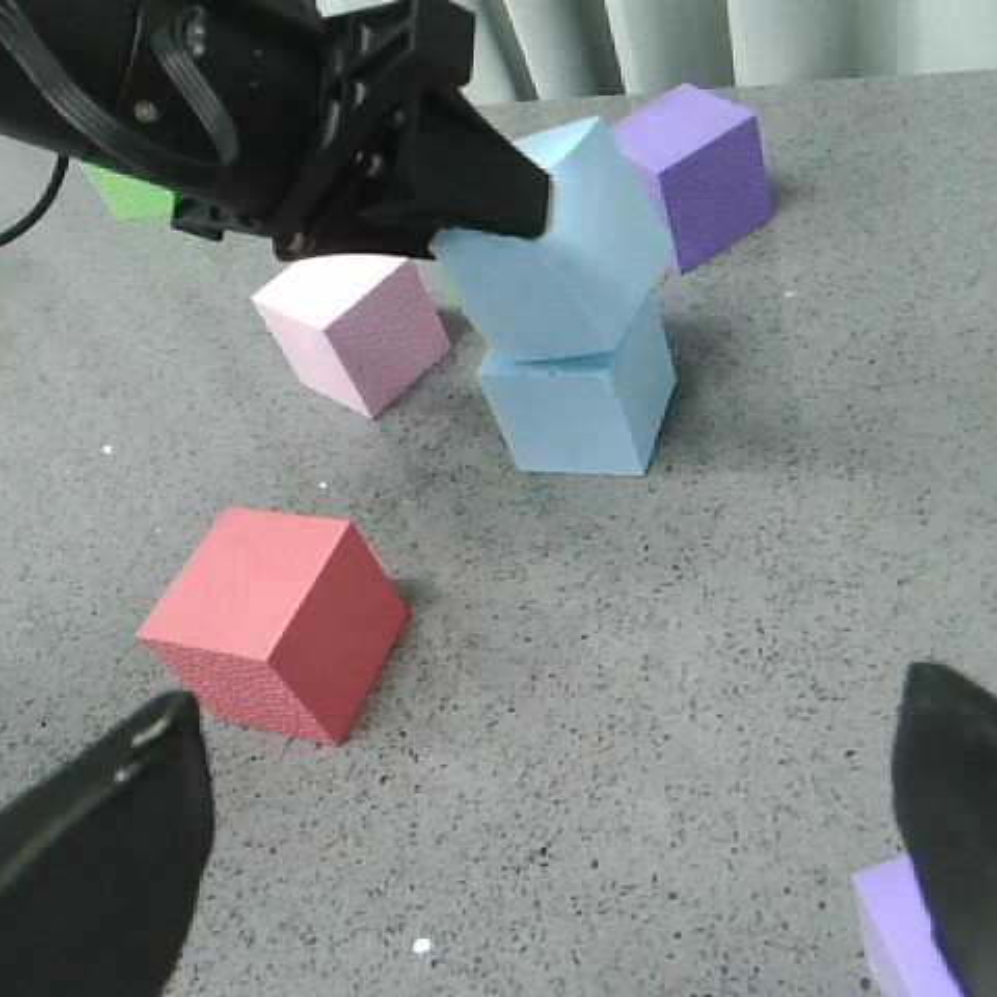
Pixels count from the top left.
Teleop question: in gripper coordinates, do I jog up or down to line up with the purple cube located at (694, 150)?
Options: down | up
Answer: up
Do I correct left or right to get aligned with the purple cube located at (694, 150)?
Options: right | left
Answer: right
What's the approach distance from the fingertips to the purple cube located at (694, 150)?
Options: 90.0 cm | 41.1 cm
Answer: 41.1 cm
